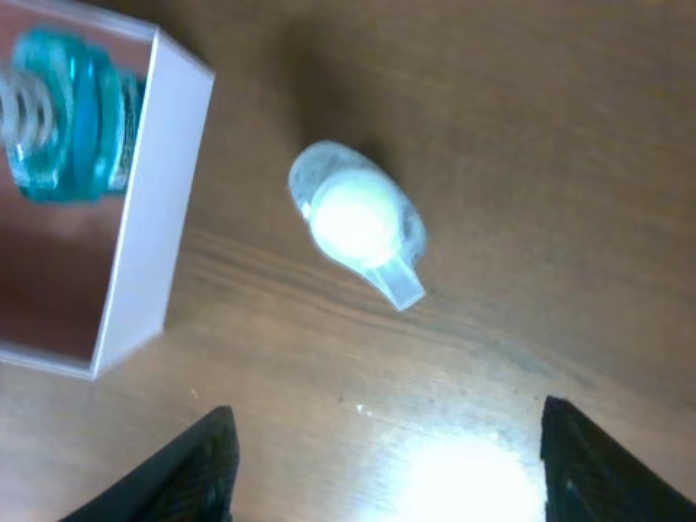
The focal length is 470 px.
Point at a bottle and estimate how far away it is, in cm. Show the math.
Location: (48, 108)
Edge pixels: (11, 176), (36, 29)
Size in the image = √((36 − 11)² + (176 − 29)²) = 149 px
Real size ≈ 6.4 cm
Distance = focal length × real size ÷ size in the image = 470 × 6.4 ÷ 149 = 20.2 cm
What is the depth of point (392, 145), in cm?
33.8
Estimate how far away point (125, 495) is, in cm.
6.1
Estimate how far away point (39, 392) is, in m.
0.362
